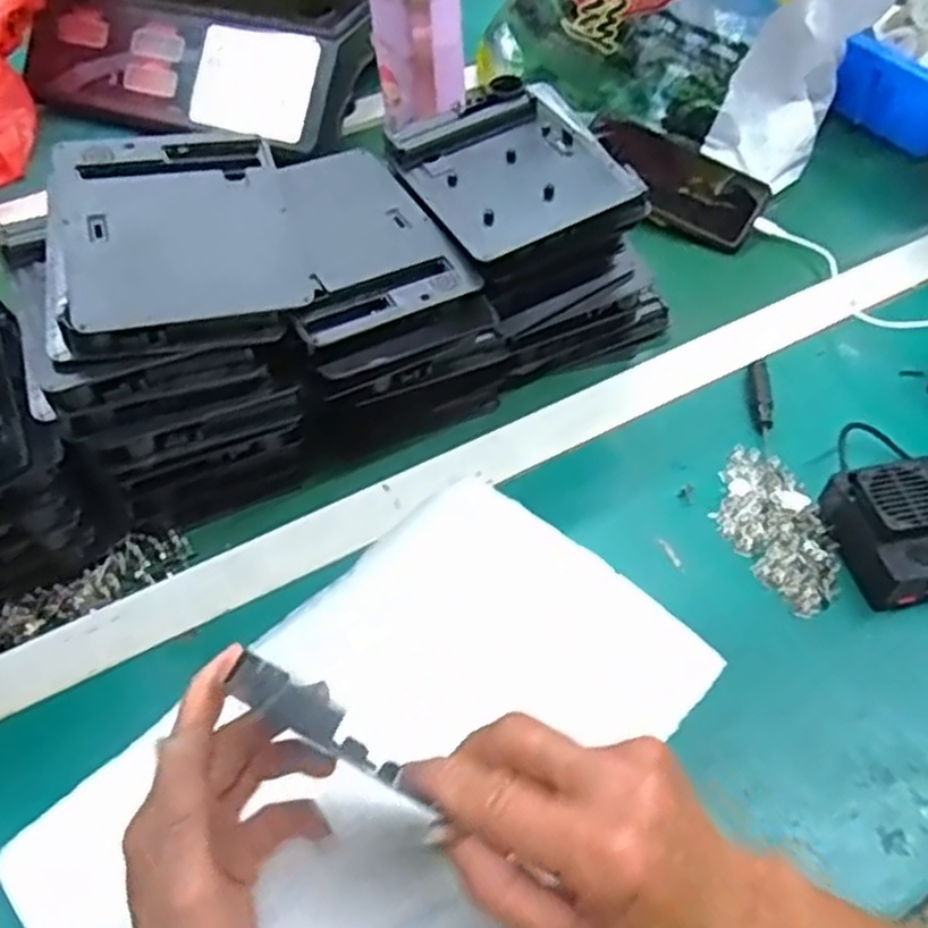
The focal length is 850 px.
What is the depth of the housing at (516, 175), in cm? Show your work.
Edge pixels: (387, 137), (646, 209)
Actual size ≈ 16.3 cm
Size in pixels = √((646 − 387)² + (209 − 137)²) = 269 px
Distance from the camera = focal length × actual size / size in pixels = 850 × 16.3 / 269 = 51.5 cm
